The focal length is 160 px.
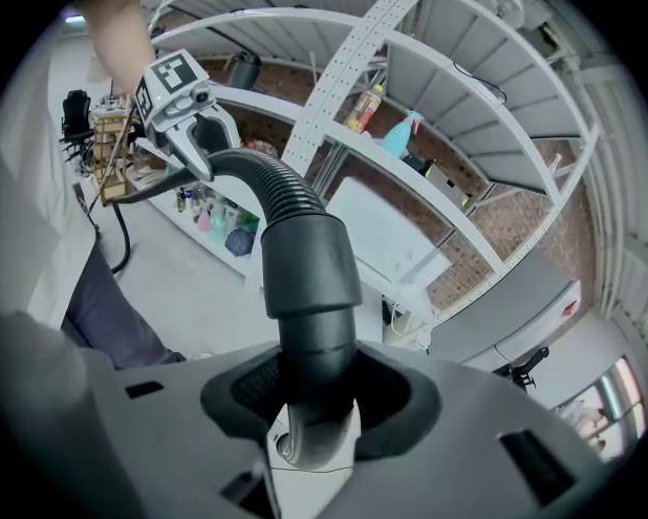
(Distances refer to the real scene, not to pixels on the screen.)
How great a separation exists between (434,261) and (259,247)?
32.13 inches

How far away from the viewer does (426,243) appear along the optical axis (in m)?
0.560

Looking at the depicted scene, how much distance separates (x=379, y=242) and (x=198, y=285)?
1.025 metres

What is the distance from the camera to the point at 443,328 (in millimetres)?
1352

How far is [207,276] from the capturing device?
0.877 metres

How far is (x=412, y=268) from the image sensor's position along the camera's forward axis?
2.074 ft

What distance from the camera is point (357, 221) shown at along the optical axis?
59.5 centimetres

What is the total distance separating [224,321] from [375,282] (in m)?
0.831

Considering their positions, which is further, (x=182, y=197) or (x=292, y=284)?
(x=182, y=197)

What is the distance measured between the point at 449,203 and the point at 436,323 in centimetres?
60.5

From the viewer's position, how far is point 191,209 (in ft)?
3.024

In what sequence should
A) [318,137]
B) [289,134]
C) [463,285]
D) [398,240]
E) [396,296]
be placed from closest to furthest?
[318,137] → [398,240] → [396,296] → [289,134] → [463,285]

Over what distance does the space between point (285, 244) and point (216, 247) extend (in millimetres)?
1039

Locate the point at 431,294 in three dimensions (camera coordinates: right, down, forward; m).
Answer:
(1.048, 0.334, 1.352)

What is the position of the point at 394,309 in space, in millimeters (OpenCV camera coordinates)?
(656, 466, 1358)

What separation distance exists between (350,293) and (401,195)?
118.7cm

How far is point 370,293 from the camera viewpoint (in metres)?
1.291

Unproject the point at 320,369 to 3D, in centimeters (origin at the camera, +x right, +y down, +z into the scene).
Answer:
(-0.2, 6.2, 7.8)

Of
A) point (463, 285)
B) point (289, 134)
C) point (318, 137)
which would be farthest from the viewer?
point (463, 285)

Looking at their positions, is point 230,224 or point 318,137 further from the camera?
point 230,224

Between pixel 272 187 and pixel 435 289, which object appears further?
pixel 435 289

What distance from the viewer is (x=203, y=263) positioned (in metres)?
0.917

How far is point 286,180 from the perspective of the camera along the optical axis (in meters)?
0.099
